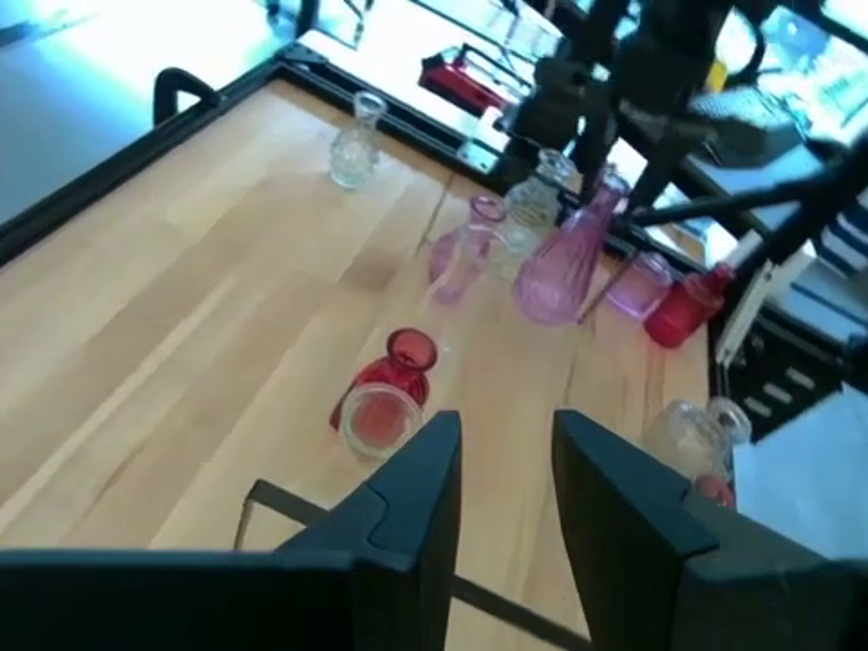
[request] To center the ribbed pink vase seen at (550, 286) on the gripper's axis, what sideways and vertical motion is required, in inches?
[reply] Right 3.2 inches and down 3.6 inches
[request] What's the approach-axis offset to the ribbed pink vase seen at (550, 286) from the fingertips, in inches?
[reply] About 16.8 inches
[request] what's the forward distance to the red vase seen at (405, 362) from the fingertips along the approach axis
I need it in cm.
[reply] About 28.1 centimetres
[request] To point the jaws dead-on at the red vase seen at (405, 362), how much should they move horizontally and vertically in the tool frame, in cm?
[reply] Left 4.2 centimetres and down 10.6 centimetres
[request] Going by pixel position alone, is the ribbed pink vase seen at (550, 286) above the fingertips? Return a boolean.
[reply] True
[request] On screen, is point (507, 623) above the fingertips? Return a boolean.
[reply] False
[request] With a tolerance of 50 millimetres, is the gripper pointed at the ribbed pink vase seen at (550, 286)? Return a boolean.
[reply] False
